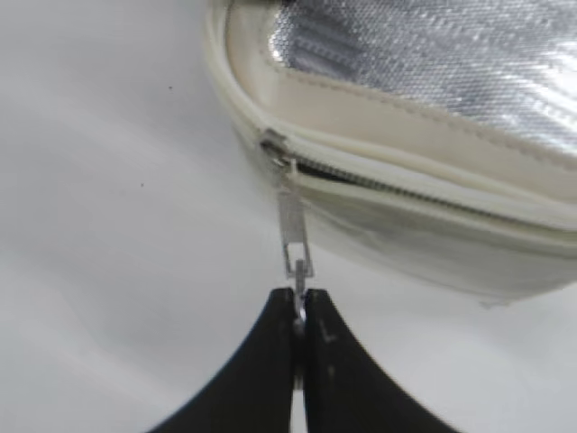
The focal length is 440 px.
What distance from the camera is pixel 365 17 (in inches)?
4.81

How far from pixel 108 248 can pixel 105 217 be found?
0.02m

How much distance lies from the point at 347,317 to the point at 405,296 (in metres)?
0.03

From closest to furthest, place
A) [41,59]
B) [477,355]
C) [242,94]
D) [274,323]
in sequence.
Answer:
1. [274,323]
2. [242,94]
3. [477,355]
4. [41,59]

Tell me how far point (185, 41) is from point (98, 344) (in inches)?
7.46

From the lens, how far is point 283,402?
0.07 meters

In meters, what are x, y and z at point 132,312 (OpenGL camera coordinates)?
(-0.085, -0.061, -0.244)

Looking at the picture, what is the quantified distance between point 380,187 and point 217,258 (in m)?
0.15

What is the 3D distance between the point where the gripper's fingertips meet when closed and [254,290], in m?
0.12

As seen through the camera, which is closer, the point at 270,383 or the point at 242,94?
the point at 270,383

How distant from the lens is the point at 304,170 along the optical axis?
11.8 cm

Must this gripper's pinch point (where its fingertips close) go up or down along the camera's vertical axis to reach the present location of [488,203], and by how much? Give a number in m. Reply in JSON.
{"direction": "up", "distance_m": 0.035}

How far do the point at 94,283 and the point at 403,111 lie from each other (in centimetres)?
20.7

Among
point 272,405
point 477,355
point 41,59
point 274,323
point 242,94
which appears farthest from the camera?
point 41,59

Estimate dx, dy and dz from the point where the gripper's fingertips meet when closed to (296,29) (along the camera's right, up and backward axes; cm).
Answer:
(-0.1, 8.3, -0.4)

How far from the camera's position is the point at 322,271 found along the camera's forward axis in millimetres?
239

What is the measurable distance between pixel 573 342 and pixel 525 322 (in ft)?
0.08

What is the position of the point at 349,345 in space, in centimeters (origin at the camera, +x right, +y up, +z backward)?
(1.2, -2.8, -8.8)

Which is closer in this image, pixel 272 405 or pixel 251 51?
pixel 272 405

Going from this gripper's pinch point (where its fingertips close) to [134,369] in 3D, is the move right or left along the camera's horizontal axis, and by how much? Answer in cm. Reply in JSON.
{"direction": "left", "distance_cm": 8.4}

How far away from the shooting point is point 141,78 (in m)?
0.28

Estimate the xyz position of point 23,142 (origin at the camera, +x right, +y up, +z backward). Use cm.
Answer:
(-16.6, 3.7, -28.1)

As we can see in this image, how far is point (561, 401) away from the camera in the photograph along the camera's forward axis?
8.31 inches

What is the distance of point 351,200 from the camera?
12.0cm

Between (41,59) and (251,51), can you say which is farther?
(41,59)

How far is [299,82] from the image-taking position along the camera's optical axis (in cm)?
11.9

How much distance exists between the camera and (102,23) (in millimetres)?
298
